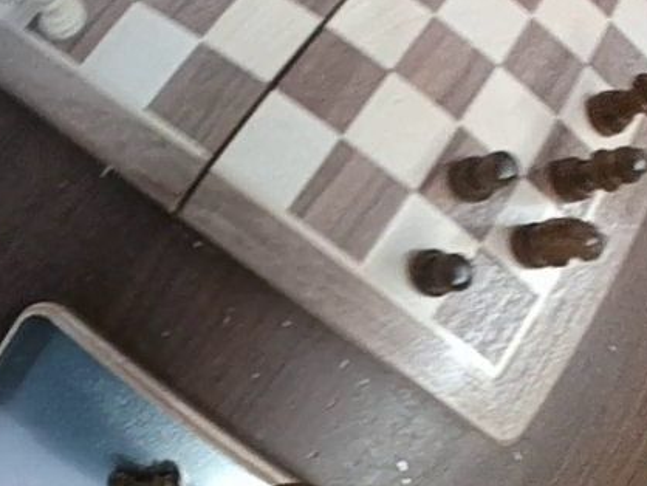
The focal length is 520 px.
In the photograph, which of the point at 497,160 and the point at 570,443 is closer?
the point at 497,160

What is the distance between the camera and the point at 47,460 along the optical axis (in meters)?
0.170

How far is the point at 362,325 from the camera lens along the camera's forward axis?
0.166 metres

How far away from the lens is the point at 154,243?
18.3 cm

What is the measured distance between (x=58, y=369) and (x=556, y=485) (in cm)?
21.5

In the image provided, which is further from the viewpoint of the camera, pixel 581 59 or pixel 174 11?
pixel 581 59

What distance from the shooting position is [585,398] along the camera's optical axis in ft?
0.670

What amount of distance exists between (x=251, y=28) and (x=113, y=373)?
0.133 meters

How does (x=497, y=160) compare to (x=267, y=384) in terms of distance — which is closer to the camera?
(x=497, y=160)

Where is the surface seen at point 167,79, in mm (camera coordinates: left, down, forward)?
(51, -55, 162)

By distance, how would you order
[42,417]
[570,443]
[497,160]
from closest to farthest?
[497,160] → [42,417] → [570,443]

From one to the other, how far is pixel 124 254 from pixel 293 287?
66 mm

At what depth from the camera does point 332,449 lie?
0.614ft

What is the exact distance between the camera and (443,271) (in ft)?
0.483

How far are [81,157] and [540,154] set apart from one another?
0.171 m

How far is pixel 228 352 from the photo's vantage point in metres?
0.184

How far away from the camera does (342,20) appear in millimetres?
172

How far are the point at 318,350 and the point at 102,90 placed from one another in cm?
12.0

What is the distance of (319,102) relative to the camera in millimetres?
169

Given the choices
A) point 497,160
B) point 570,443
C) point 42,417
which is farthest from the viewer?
point 570,443

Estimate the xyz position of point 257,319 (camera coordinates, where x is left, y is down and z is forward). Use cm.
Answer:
(2.4, 2.8, 18.7)

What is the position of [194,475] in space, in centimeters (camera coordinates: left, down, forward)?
(4.8, 8.7, 17.8)

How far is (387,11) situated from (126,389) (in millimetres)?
167
